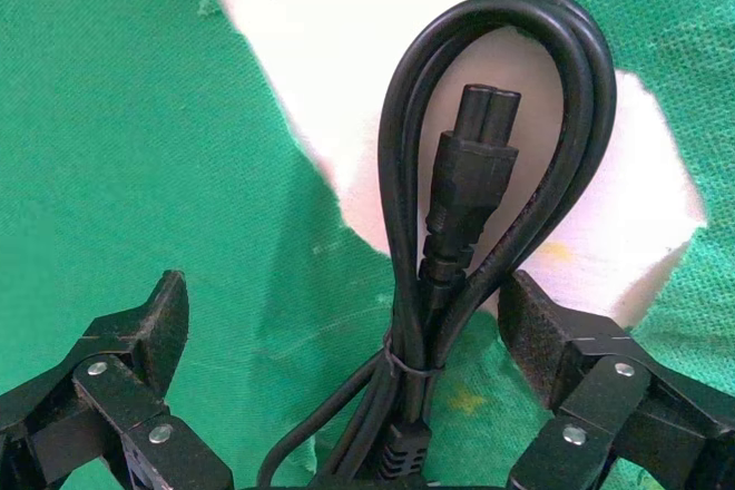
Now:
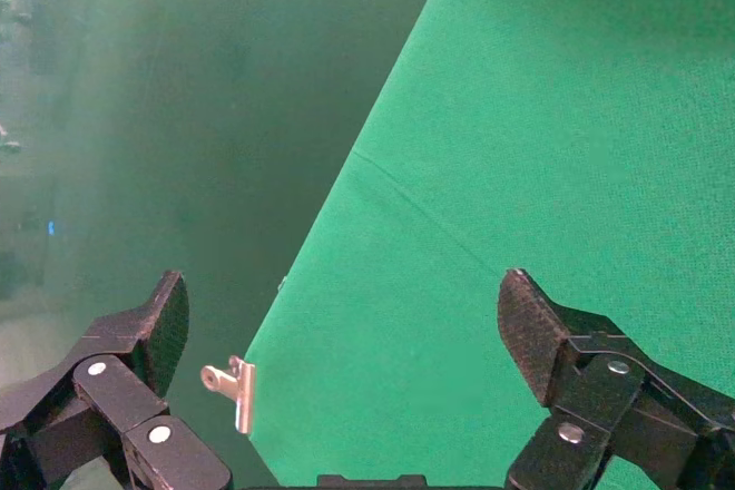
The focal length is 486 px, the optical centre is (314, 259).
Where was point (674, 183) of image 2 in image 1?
[76, 21]
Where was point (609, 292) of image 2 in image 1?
[100, 168]
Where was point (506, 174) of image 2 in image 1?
out of view
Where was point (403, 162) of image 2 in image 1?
out of view
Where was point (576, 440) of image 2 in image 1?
on the gripper
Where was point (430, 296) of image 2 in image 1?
out of view
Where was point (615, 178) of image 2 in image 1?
[37, 38]
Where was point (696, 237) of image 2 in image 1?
[120, 75]
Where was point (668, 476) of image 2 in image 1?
on the gripper
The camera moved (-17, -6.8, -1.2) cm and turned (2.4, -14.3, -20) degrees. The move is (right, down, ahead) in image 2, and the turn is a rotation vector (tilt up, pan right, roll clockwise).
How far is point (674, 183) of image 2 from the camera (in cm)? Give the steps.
Same point in image 1: (76, 21)
Lens distortion: small
Corrected for the turn = (76, 21) rotated by (-2.4, 14.3, 20) degrees = (295, 18)
Disparity in x = 295 − 674 = -379 px
Pixels from centre = 295 − 314 = -19 px
Depth = (focal length × move right − pixels from centre × move ahead) / disparity = (486 × (-17) − (-19) × (-1.2)) / (-379) = (-8262 − 22.8) / (-379) = -8284.8 / (-379) = 21.9 cm
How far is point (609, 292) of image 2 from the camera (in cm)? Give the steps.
Same point in image 1: (100, 168)
Lens distortion: small
Corrected for the turn = (100, 168) rotated by (-2.4, 14.3, 20) degrees = (268, 151)
Disparity in x = 268 − 609 = -341 px
Pixels from centre = 268 − 314 = -46 px
Depth = (focal length × move right − pixels from centre × move ahead) / disparity = (486 × (-17) − (-46) × (-1.2)) / (-341) = (-8262 − 55.2) / (-341) = -8317.2 / (-341) = 24.4 cm
